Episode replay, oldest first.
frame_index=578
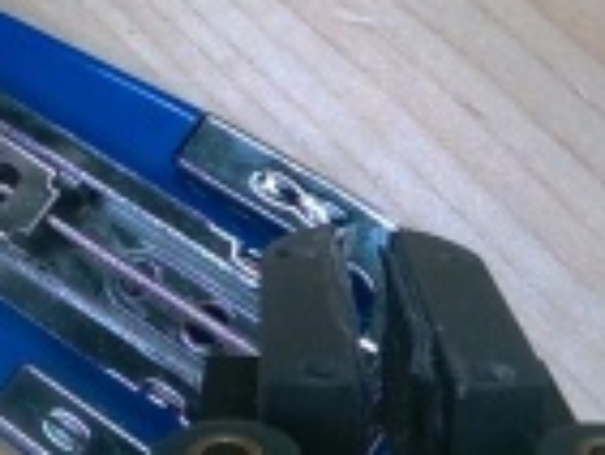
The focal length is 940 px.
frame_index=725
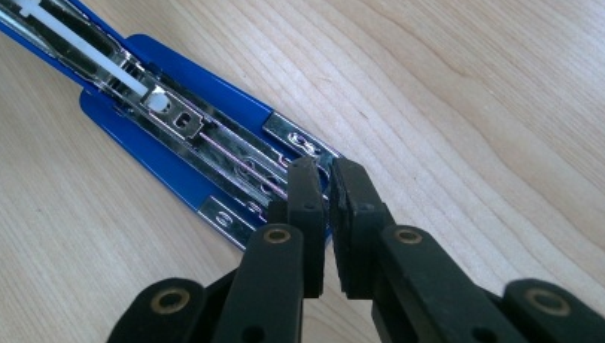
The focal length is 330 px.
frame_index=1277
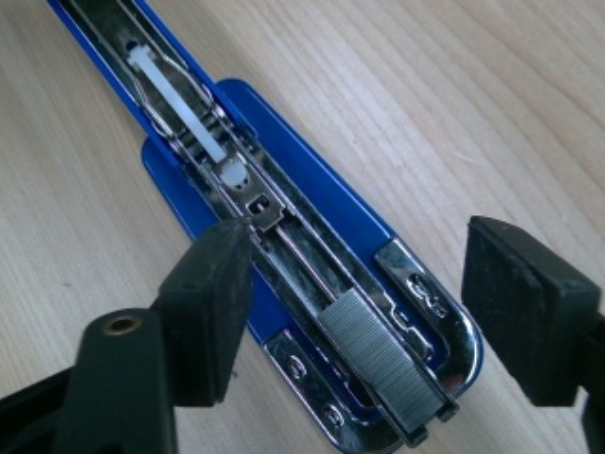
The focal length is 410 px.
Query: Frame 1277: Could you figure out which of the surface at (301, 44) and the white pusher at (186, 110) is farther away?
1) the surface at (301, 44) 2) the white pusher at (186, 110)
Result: 1
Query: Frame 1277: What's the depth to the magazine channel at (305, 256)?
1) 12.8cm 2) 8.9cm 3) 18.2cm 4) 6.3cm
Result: 1
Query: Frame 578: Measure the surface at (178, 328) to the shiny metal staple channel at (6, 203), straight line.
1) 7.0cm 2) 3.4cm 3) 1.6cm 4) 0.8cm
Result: 2
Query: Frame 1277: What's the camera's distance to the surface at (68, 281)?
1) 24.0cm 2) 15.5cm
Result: 2
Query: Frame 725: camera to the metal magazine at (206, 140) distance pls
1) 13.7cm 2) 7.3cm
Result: 1
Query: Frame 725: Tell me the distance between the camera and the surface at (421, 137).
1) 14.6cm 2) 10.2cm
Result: 1
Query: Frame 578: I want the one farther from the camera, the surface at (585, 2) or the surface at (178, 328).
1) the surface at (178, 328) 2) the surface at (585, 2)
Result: 2
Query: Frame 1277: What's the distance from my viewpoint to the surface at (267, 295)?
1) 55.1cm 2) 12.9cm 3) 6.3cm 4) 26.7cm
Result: 2
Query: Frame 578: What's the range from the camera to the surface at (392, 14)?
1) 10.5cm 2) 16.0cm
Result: 2
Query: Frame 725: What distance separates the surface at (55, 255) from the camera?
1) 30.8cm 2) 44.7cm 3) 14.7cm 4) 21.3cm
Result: 3
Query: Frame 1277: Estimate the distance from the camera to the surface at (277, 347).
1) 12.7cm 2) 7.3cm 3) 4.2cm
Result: 1
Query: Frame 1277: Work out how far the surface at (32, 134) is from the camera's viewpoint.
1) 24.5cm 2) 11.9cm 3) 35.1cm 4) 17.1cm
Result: 4
